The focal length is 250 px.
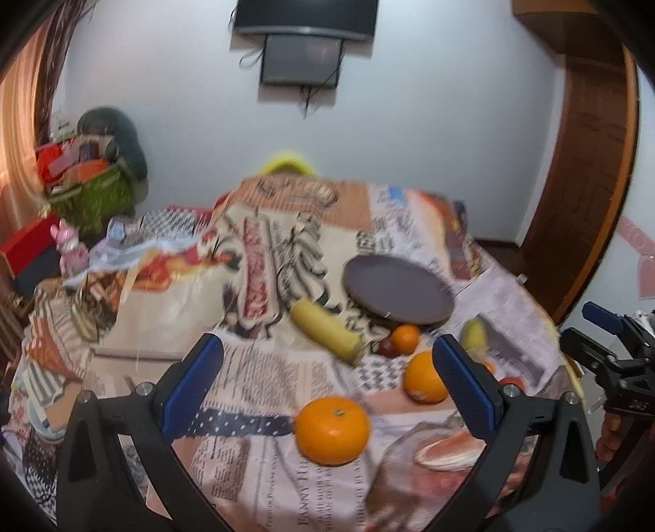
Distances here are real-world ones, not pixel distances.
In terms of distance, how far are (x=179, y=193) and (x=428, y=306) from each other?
1497mm

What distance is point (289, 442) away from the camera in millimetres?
189

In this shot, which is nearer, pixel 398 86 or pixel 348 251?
pixel 348 251

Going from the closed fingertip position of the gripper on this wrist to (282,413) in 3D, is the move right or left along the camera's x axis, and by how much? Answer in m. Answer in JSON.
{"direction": "left", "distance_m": 0.044}

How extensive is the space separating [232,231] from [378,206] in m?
0.402

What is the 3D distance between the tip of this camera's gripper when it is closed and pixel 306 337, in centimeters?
19.1

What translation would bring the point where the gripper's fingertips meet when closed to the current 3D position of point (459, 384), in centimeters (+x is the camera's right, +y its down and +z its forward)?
(5.1, 1.2, -5.1)

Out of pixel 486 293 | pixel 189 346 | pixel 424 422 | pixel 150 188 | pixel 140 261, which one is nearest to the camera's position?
pixel 424 422

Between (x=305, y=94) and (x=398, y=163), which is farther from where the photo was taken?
(x=398, y=163)

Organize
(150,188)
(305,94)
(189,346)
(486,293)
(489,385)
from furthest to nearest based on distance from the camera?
(150,188), (305,94), (486,293), (189,346), (489,385)

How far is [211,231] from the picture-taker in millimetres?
396

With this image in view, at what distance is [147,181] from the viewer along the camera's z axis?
47.48 inches

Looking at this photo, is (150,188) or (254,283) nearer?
(254,283)

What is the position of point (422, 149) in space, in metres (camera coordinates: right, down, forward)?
(0.591, -0.714, 1.372)

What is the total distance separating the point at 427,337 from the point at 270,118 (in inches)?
51.33

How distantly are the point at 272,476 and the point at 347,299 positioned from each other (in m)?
0.266

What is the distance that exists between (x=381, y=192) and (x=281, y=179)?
295 millimetres

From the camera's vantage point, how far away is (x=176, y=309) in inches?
11.22

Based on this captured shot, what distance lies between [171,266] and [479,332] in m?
0.447

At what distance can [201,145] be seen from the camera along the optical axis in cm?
117.6

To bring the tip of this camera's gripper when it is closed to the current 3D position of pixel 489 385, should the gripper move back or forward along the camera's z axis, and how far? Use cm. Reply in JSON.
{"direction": "back", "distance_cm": 6.4}

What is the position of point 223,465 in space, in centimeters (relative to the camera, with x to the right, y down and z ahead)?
(-9.6, 18.5, 15.9)

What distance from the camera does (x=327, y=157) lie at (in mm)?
1348

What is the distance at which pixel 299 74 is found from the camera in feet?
3.231

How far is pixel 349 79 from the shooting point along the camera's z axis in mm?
1089

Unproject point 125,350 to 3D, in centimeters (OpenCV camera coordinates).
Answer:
(-26.0, 11.1, 23.1)

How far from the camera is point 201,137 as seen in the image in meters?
1.150
